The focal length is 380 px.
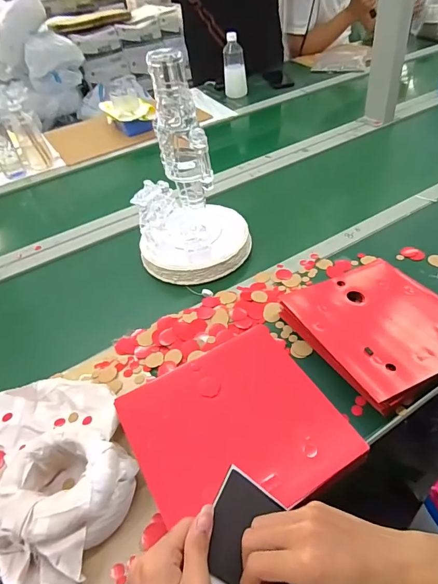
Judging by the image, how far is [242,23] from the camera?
4.850ft

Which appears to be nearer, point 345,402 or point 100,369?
point 345,402

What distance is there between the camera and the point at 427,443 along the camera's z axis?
3.265 feet

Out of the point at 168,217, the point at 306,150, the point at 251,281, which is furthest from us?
the point at 306,150

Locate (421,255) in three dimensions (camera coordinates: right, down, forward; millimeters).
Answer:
(367, -63, 667)

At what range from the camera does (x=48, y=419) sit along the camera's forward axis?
0.535m

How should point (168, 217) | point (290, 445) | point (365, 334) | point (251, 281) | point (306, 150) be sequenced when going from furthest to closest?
1. point (306, 150)
2. point (168, 217)
3. point (251, 281)
4. point (365, 334)
5. point (290, 445)

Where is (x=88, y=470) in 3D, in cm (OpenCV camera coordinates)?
(-13.7, 19.1, 41.0)

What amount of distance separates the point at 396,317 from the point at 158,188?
477 millimetres

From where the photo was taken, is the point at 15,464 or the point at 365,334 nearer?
the point at 15,464

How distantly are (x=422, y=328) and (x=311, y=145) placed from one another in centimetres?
68.0

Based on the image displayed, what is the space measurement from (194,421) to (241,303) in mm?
233

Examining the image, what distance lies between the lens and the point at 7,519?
0.387 meters

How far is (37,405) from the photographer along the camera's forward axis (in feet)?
1.808

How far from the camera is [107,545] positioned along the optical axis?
0.406 m

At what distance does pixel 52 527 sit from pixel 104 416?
156 millimetres

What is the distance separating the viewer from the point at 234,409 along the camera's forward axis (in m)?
0.461

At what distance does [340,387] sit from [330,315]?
0.394 feet

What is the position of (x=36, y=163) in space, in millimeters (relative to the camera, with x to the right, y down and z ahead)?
(-497, -348, 1117)

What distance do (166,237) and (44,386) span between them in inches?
12.10

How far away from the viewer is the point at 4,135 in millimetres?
1049

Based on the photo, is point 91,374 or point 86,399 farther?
point 91,374

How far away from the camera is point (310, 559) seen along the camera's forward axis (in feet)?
0.842
